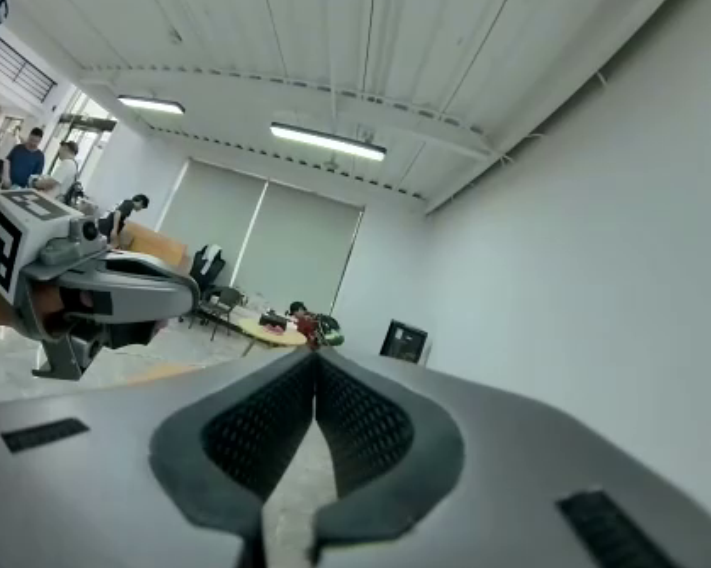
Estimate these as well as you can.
**Which one is more in the foreground, pixel [187, 82] or pixel [430, 61]?**
Pixel [430, 61]

**Which one is more in the foreground, pixel [156, 180] or pixel [380, 133]?**
Pixel [380, 133]

**Which one is more in the foreground, pixel [521, 160] or pixel [246, 287]?**
Pixel [521, 160]

**What's the camera's distance to pixel [255, 299]?**
3.86 m

**Roughly how far is pixel [255, 299] from pixel [521, 160] in the actual scene?**
3.82 m

**Judging from the image, how far is pixel [246, 287] from pixel [380, 133]?**
3.04 m

